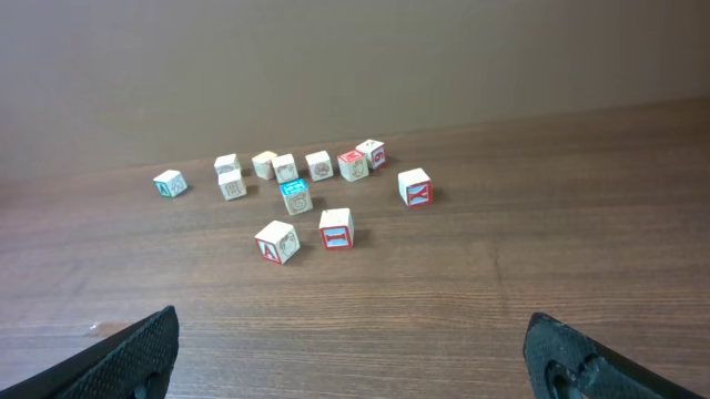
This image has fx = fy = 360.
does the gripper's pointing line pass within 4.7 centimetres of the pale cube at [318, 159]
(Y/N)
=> N.
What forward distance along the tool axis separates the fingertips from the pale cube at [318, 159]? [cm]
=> 40.4
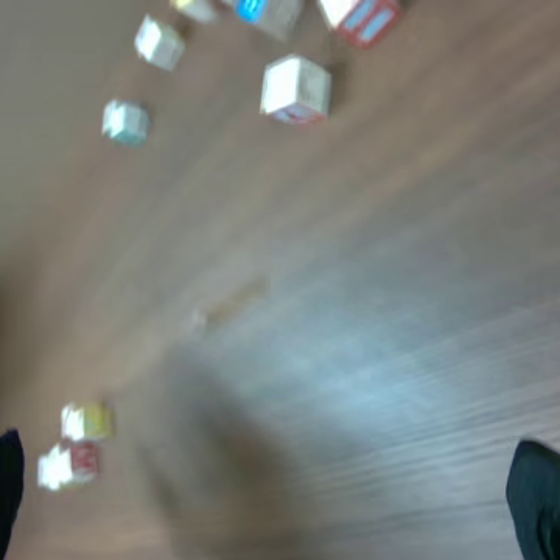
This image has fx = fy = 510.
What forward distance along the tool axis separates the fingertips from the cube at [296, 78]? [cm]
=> 27.1
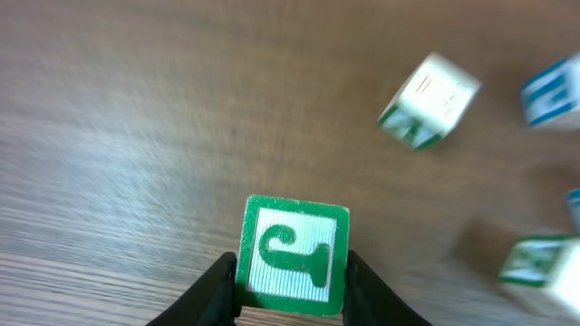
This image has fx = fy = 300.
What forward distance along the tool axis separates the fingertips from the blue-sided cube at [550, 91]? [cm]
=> 9.7
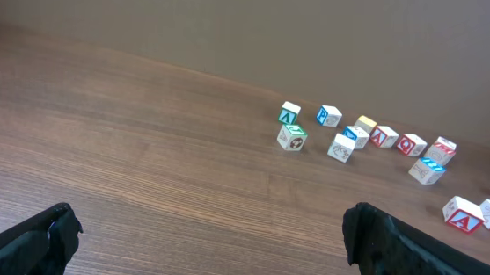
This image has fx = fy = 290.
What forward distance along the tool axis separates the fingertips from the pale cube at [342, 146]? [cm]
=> 30.4
